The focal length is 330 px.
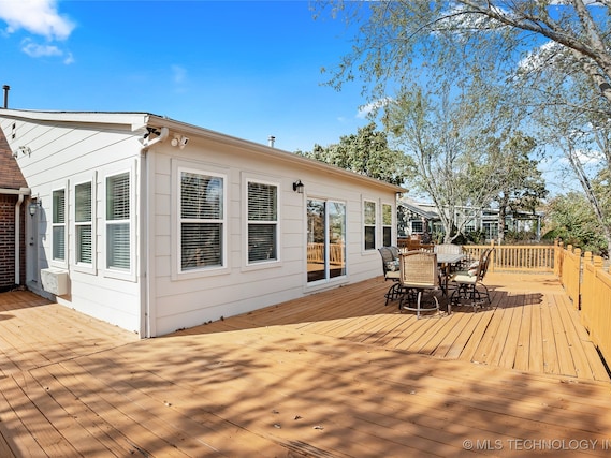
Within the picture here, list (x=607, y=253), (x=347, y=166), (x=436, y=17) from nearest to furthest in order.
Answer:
(x=436, y=17) < (x=607, y=253) < (x=347, y=166)

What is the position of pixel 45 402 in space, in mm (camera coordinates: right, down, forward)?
(-2108, 1414, 2784)

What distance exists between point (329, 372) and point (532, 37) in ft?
20.0

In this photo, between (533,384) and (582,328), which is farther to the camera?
(582,328)

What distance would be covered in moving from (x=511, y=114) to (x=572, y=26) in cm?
150

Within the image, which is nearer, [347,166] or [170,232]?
[170,232]

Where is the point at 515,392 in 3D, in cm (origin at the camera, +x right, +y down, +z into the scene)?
(176, 136, 273)

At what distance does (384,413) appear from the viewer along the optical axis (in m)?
2.47

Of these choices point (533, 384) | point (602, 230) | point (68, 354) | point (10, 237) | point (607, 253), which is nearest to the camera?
point (533, 384)

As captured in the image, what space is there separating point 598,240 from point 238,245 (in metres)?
14.4

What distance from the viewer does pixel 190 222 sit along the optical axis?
478cm

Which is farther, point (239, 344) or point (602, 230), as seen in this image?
point (602, 230)

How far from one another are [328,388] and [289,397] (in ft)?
1.16

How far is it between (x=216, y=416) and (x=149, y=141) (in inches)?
128

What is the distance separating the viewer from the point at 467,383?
2911 mm

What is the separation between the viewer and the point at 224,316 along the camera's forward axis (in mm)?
5209

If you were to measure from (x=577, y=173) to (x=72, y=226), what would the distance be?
12995 mm

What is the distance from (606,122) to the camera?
6684mm

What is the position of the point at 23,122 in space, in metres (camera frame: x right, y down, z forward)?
(-6.39, -2.41, 7.78)

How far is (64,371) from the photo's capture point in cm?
341

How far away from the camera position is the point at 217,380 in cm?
312

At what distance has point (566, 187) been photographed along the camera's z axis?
10.4 m

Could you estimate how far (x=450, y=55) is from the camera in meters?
5.47
